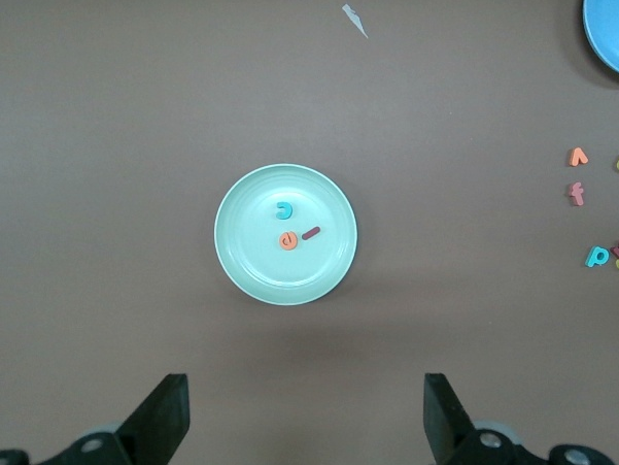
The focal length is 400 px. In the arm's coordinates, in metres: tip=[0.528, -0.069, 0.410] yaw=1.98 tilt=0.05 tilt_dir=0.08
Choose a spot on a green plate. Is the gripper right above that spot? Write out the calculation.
Green plate: pixel (247, 237)
Where the gripper would land: (330, 237)
Gap right in the image ≈ -0.118 m
Gap up in the image ≈ 0.002 m
Image right, in the arm's axes = (cos(yaw), sin(yaw)) = (cos(1.98), sin(1.98)) = (-0.398, 0.917)
Image up, in the arm's axes = (-sin(yaw), cos(yaw)) = (-0.917, -0.398)
Move = gap right × image right + gap up × image up = -0.118 × (-0.398, 0.917) + 0.002 × (-0.917, -0.398) = (0.045, -0.109) m
Goal = tip + move = (0.528, -0.069) + (0.045, -0.109) = (0.573, -0.178) m
Distance to move = √(0.045² + (-0.109)²) = 0.118 m
Lined up (within 0.02 m)? 0.118 ≥ 0.02, so no
